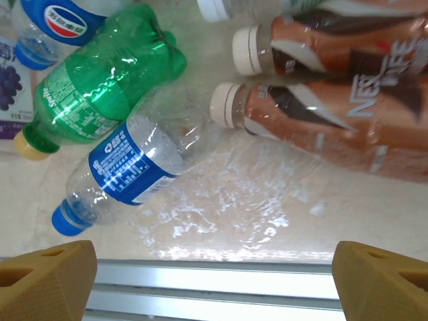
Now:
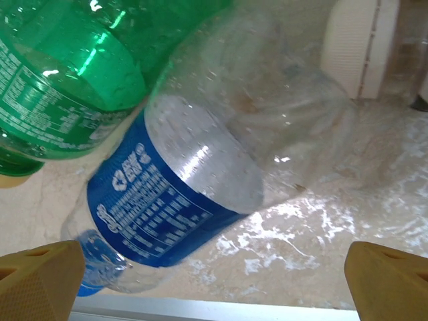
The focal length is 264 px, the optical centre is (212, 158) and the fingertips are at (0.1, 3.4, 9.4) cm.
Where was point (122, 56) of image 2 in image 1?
[120, 93]
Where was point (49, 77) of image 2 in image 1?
[86, 97]
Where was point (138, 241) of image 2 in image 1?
[111, 179]
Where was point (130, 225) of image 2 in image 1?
[109, 170]
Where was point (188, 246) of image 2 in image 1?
[136, 188]
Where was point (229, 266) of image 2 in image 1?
[164, 231]
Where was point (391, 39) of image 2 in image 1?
[232, 102]
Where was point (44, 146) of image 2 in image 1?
[70, 131]
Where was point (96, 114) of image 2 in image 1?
[102, 118]
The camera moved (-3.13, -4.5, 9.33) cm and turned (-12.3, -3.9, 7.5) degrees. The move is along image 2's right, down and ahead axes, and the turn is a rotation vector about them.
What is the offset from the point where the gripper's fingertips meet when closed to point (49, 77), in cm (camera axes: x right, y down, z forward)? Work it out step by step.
In image 1: (86, 97)
Lens distortion: small
Without the rotation = (86, 97) rotated by (12.3, 3.9, -7.5) degrees = (89, 54)
Parallax in x = 89 − 49 = 40 px
Pixels from centre = 89 − 212 = -123 px
Depth = (focal length × move right − pixels from centre × move ahead) ÷ parallax = (264 × (-3.13) − (-123) × 9.33) ÷ 40 = (-826.32 − (-1147.59)) ÷ 40 = 321.27 ÷ 40 = 8.0 cm
Right of the camera = (x − centre x) × depth ÷ focal length = (49 − 212) × 8.0 ÷ 264 = -4.9 cm
Down from the camera = (y − centre y) × depth ÷ focal length = (77 − 158) × 8.0 ÷ 264 = -2.5 cm
Offset = (right, down, depth) − fingertips = (-4.9, -2.5, 8.0) − (0.1, 3.4, 9.4) = (-5.0, -5.9, -1.4) cm
Between the fingers? no
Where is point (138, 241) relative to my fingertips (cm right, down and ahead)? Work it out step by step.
In image 1: (111, 179)
Lens distortion: small
Without the rotation = (111, 179) rotated by (12.3, 3.9, -7.5) degrees = (131, 134)
Parallax in y = 134 − 241 = -107 px
Pixels from centre = 134 − 158 = -24 px
Depth = (focal length × move down − pixels from centre × move ahead) ÷ parallax = (264 × (-4.5) − (-24) × 9.33) ÷ (-107) = (-1188 − (-223.92)) ÷ (-107) = -964.08 ÷ (-107) = 9.0 cm
Right of the camera = (x − centre x) × depth ÷ focal length = (138 − 212) × 9.0 ÷ 264 = -2.5 cm
Down from the camera = (y − centre y) × depth ÷ focal length = (241 − 158) × 9.0 ÷ 264 = 2.8 cm
Offset = (right, down, depth) − fingertips = (-2.5, 2.8, 9.0) − (0.1, 3.4, 9.4) = (-2.6, -0.6, -0.4) cm
Between the fingers? maybe
